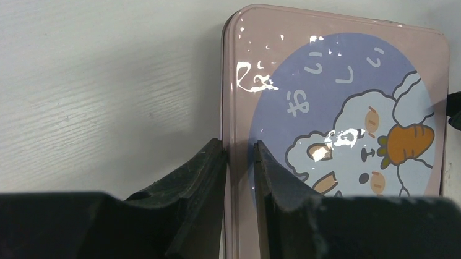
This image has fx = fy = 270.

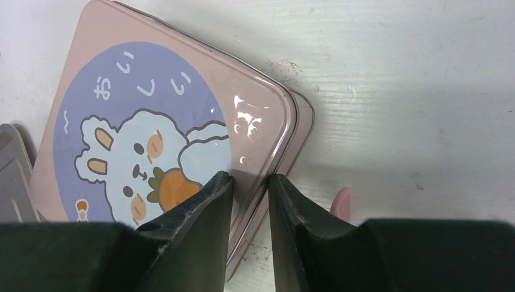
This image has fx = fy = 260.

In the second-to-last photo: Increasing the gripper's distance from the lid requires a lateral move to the left.
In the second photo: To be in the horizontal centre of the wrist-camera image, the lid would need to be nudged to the right.
